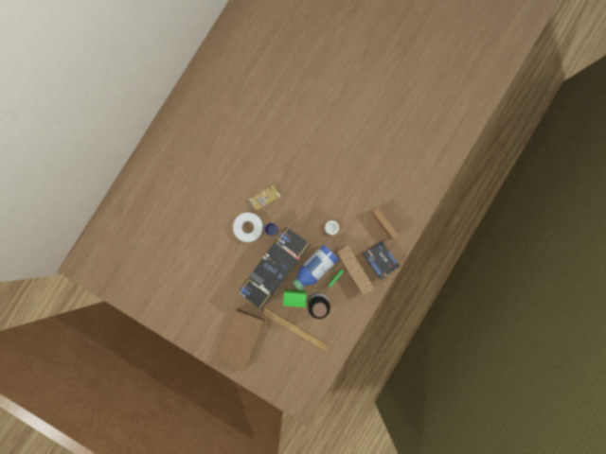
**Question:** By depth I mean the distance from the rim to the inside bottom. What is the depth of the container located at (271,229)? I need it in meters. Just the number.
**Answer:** 0.046

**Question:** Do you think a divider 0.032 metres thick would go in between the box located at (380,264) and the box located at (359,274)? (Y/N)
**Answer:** N

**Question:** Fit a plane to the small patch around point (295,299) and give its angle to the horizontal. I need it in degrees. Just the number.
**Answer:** 1

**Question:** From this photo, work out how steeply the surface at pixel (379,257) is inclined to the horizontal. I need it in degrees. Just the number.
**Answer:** 0

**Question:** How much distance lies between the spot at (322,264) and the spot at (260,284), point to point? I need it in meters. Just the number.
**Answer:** 0.150

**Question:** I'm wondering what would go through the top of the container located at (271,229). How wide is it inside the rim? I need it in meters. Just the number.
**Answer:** 0.028

